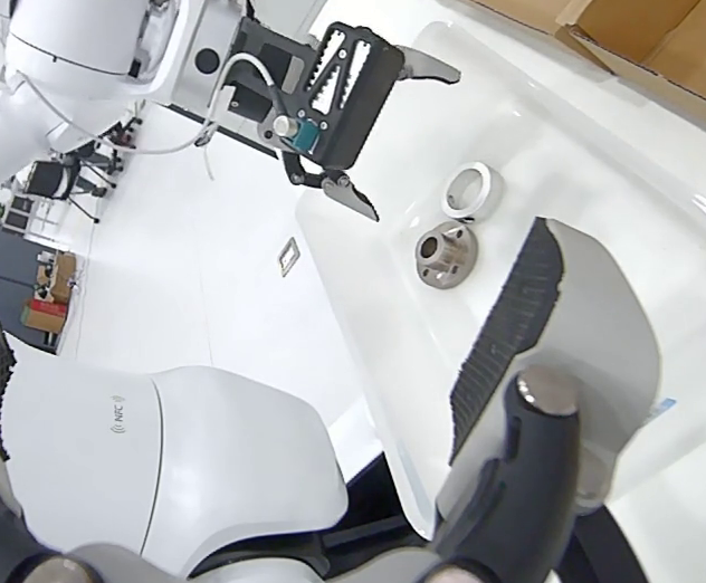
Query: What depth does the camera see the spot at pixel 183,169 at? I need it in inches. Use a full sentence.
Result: The camera is separated from the spot at pixel 183,169 by 142.8 in.
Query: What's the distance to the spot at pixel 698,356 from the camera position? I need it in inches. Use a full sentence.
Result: In this image, the depth of the spot at pixel 698,356 is roughly 12.0 in.
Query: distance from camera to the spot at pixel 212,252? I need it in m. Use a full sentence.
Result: Looking through the camera, the spot at pixel 212,252 is about 2.859 m away.
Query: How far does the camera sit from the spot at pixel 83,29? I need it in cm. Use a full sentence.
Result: The spot at pixel 83,29 is at a depth of 27.4 cm.
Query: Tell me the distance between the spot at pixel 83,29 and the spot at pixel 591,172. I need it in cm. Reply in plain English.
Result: Straight-line distance, the spot at pixel 83,29 to the spot at pixel 591,172: 33.9 cm.
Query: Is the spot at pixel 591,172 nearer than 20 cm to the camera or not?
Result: No.
